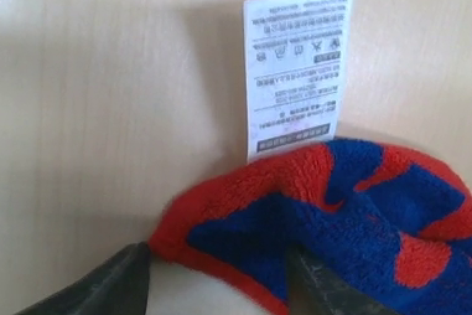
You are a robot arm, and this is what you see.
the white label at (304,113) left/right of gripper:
Right
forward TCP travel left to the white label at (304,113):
1.3in
